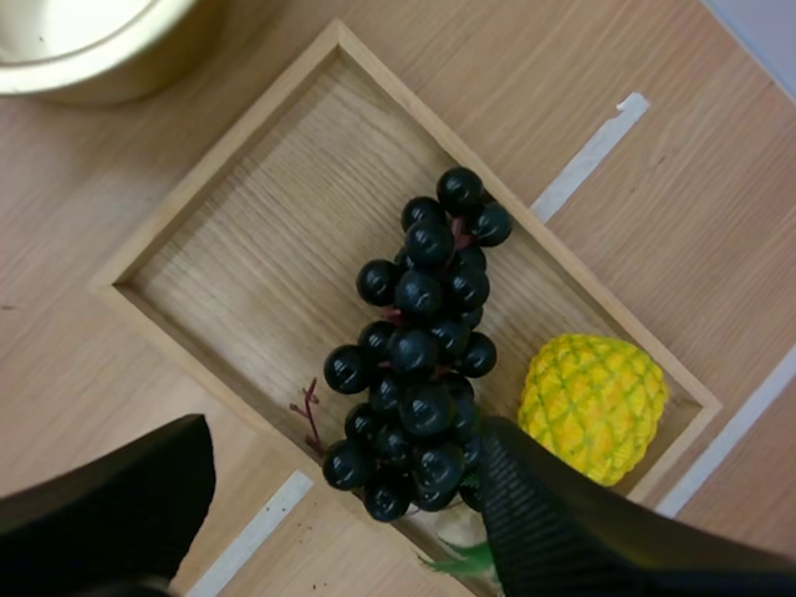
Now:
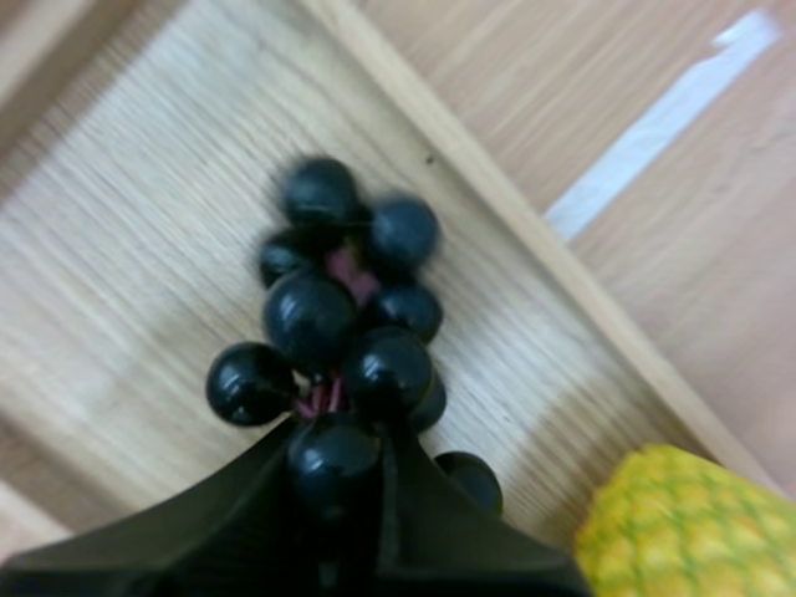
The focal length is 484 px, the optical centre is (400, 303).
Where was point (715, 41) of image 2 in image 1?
[617, 108]
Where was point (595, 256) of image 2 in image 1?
[560, 234]
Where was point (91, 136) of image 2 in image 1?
[266, 172]
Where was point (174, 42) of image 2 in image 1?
[313, 119]
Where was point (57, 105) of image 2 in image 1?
[248, 156]
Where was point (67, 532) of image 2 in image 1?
[249, 409]
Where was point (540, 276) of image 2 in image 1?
[528, 244]
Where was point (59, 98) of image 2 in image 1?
[249, 152]
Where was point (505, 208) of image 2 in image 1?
[505, 200]
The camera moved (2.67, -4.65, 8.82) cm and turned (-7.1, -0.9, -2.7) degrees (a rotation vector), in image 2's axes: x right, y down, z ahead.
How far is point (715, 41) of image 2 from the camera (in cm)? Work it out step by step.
In image 1: (617, 108)
Lens distortion: small
Without the rotation = (617, 108) rotated by (7.1, 0.9, 2.7) degrees = (651, 44)
Disparity in x = 651 − 715 = -64 px
Pixels from centre = 651 − 400 = 251 px
Depth = (focal length × move right − pixels from centre × move ahead) / disparity = (484 × 2.67 − 251 × 8.82) / (-64) = (1292.28 − 2213.82) / (-64) = -921.54 / (-64) = 14.4 cm
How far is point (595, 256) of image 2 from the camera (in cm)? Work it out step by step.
In image 1: (560, 234)
Lens distortion: small
Without the rotation = (560, 234) rotated by (7.1, 0.9, 2.7) degrees = (577, 179)
Disparity in y = 179 − 256 = -77 px
Pixels from centre = 179 − 303 = -124 px
Depth = (focal length × move down − pixels from centre × move ahead) / disparity = (484 × (-4.65) − (-124) × 8.82) / (-77) = (-2250.6 − (-1093.68)) / (-77) = -1156.92 / (-77) = 15.0 cm
